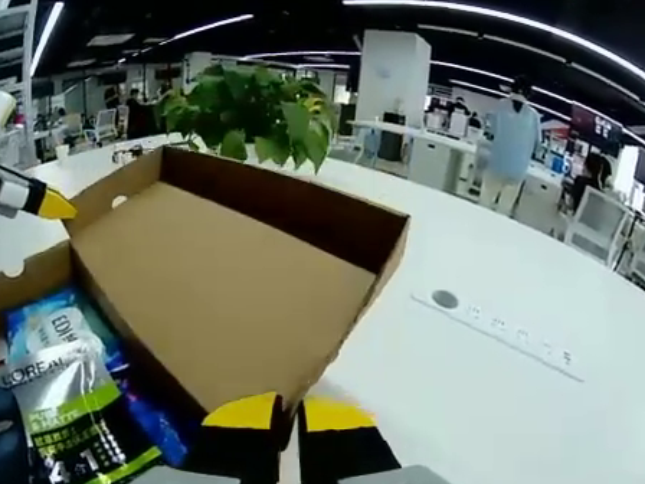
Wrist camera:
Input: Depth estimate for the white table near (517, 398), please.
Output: approximately 9.6 in
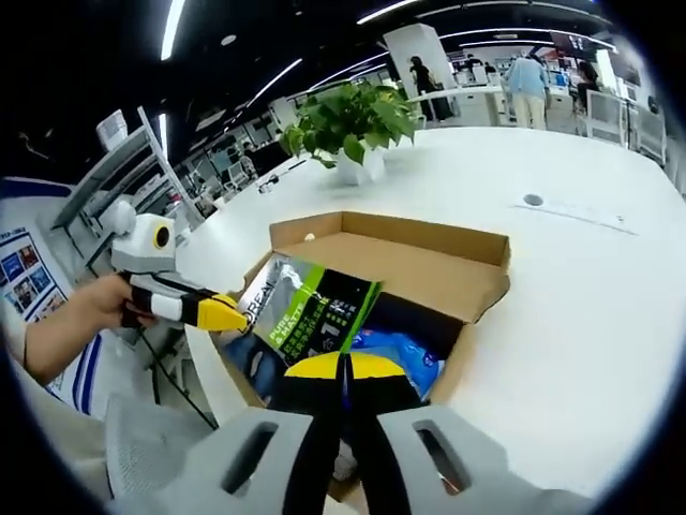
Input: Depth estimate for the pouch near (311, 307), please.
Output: approximately 6.6 in
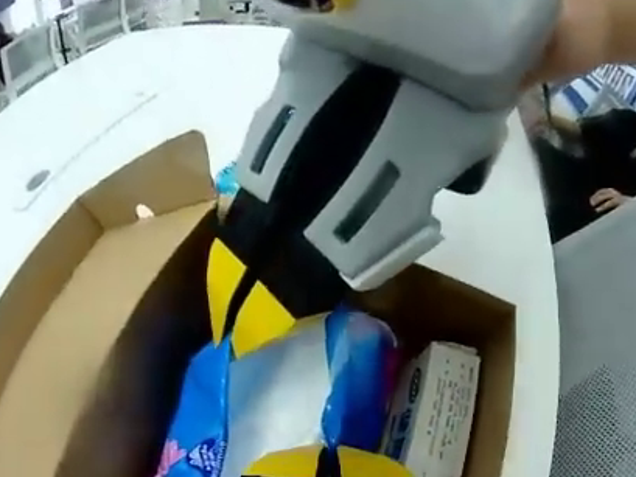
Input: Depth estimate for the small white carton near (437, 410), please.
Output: approximately 4.7 in
